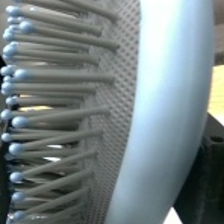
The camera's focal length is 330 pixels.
Any idea how far the brush seen at (x=159, y=94) is from the point at (x=156, y=129)?
0.3 inches

What's the z-distance of the brush seen at (x=159, y=94) from the camera?
2.7 inches

Checking: how far is the point at (x=189, y=26) from my camera right now?
2.6 inches

Camera distance of the point at (x=58, y=131)?
3.4 inches

